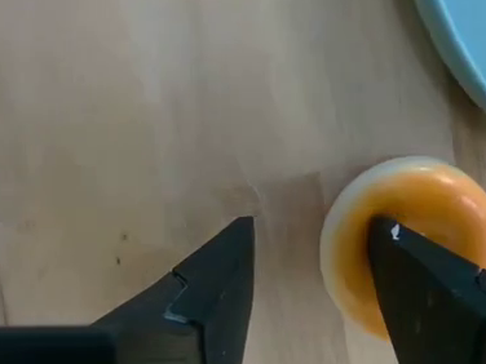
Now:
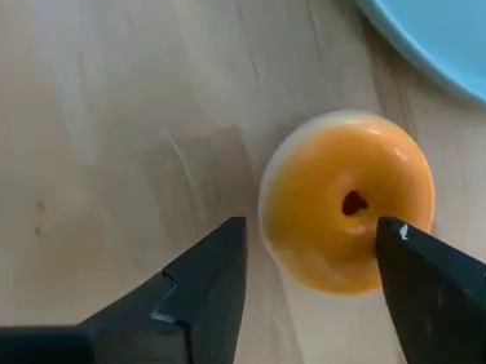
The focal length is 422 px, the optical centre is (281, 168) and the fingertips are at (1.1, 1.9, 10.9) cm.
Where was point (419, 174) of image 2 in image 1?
out of view
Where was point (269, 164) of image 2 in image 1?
[335, 202]
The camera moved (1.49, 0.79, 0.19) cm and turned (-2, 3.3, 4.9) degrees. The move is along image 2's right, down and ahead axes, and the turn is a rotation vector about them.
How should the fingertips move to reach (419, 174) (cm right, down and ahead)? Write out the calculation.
Same point in image 1: out of view, so can't triangulate
Depth ≈ 11.2 cm
Right of the camera = (x - centre x) * depth / focal length = (419 - 281) * 11.2 / 422 = 3.7 cm
Down from the camera = (y - centre y) * depth / focal length = (174 - 168) * 11.2 / 422 = 0.2 cm
Offset = (right, down, depth) - fingertips = (3.7, 0.2, 11.2) - (1.1, 1.9, 10.9) = (2.6, -1.7, 0.3) cm
If I closed now, would that point be between the fingertips? maybe
